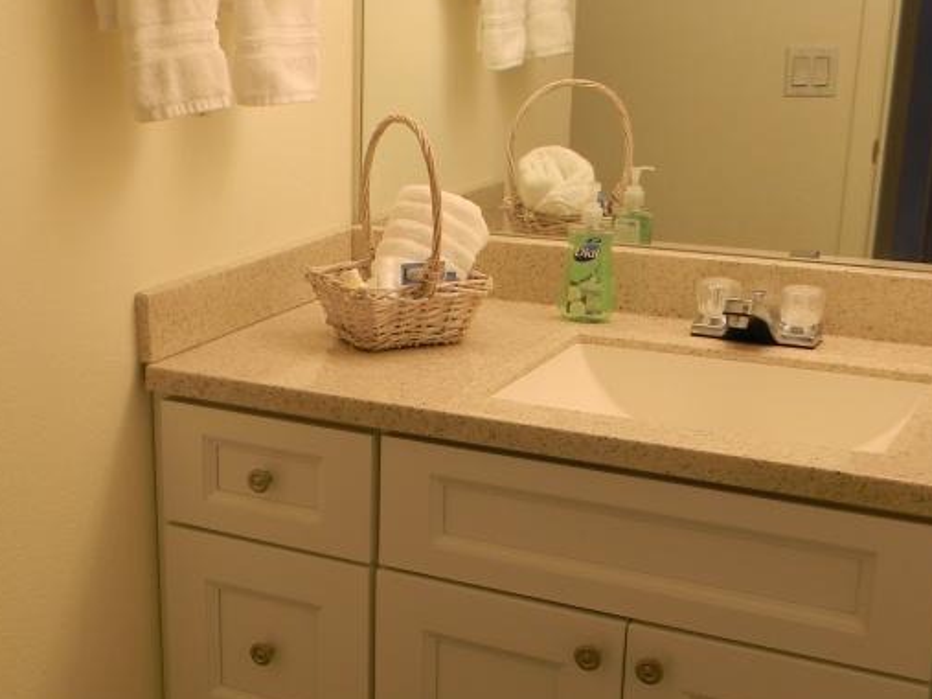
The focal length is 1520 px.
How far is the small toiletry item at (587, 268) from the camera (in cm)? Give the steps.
Edge pixels: (587, 216), (587, 323)
True size ≈ 14.3 cm
Size in pixels = 323 − 216 = 107 px
Depth = focal length × true size ÷ size in pixels = 1520 × 14.3 ÷ 107 = 203.1 cm
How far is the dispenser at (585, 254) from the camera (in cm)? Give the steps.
Edge pixels: (593, 204), (593, 323)
True size ≈ 15.9 cm
Size in pixels = 323 − 204 = 119 px
Depth = focal length × true size ÷ size in pixels = 1520 × 15.9 ÷ 119 = 203.1 cm
